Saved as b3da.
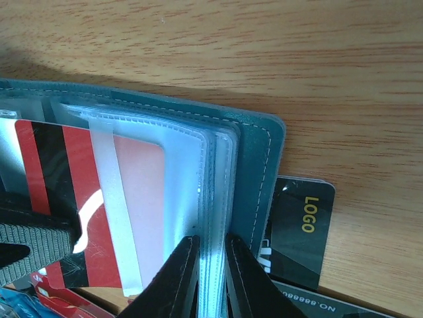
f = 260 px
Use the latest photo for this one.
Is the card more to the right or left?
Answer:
right
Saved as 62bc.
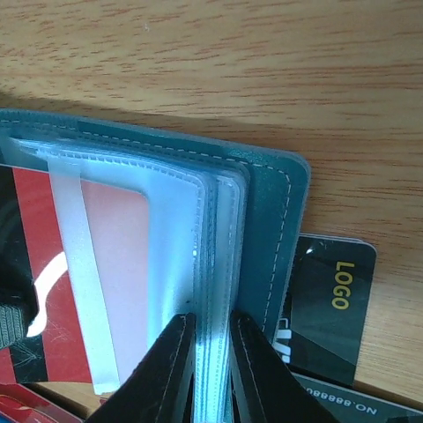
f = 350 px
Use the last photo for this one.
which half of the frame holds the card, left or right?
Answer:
right
